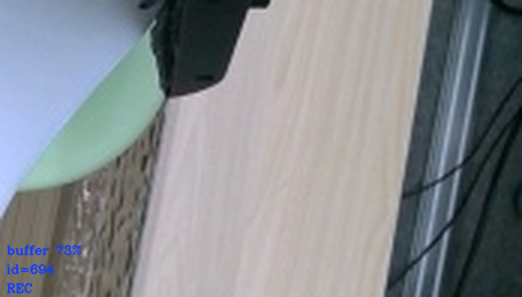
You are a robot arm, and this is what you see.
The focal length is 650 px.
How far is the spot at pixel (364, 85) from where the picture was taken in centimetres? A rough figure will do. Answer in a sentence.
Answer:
I'd estimate 49 centimeters.
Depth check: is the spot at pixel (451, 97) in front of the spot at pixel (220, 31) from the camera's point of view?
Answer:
no
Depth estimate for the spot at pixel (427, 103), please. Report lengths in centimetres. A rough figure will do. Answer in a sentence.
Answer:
That's 134 centimeters.
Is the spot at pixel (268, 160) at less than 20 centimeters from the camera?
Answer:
no
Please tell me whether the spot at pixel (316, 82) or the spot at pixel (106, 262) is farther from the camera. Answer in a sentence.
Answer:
My answer is the spot at pixel (316, 82).
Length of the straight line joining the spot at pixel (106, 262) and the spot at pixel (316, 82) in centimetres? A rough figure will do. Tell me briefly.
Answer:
Around 20 centimeters, point to point.
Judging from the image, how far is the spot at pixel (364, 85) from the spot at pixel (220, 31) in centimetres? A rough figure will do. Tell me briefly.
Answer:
About 41 centimeters.
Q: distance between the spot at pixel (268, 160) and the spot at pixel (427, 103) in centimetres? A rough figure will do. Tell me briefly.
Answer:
Roughly 94 centimeters.
